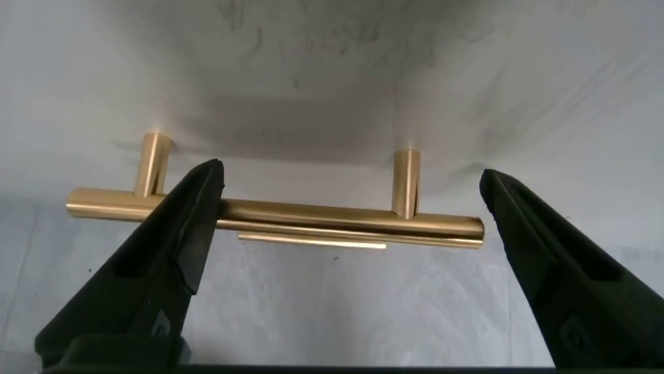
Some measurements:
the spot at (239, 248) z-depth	52.3 centimetres
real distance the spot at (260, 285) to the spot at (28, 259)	36.6 centimetres
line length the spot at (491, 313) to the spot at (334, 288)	23.6 centimetres
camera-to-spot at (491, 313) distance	50.5 centimetres
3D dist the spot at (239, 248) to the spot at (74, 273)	25.6 centimetres
